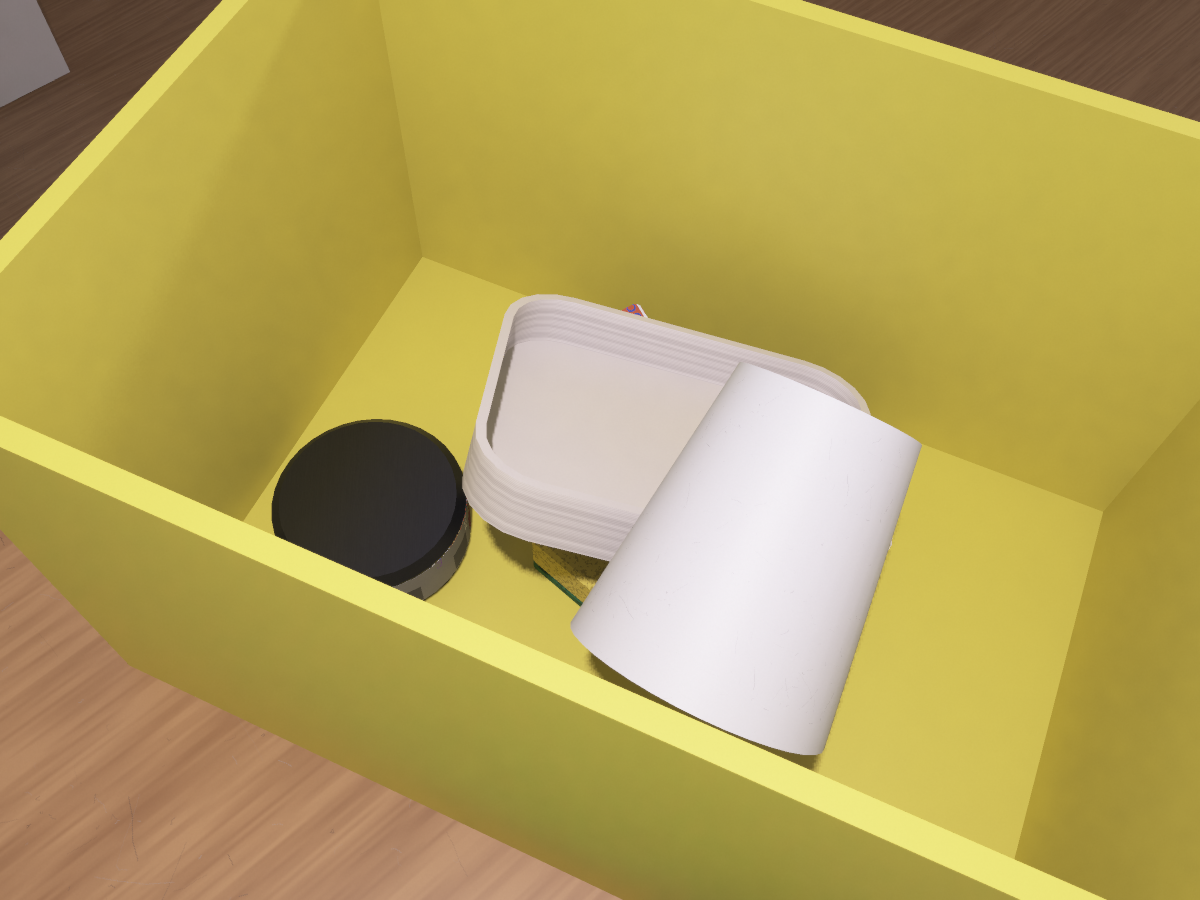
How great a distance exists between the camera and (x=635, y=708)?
0.908 feet

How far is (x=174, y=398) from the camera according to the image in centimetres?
44.8

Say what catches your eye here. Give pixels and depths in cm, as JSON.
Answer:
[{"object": "cup", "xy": [756, 562], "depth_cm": 33.9}]

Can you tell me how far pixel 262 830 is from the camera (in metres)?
0.474

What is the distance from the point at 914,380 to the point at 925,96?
0.159 meters

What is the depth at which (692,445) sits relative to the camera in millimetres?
367

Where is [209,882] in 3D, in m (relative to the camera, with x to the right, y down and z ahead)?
(-0.155, 0.172, 0.463)

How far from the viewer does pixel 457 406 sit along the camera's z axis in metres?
0.575

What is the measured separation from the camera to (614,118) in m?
0.478

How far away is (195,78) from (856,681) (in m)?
0.354

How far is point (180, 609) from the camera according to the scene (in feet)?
1.233

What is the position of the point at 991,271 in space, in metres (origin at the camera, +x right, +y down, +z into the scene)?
(0.154, -0.070, 0.459)

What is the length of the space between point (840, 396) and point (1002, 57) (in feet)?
4.842

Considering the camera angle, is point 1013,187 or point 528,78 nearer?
point 1013,187

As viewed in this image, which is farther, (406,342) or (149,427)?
(406,342)

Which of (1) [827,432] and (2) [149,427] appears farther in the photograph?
(2) [149,427]

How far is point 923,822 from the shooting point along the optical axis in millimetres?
265

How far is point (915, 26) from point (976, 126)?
1.529m
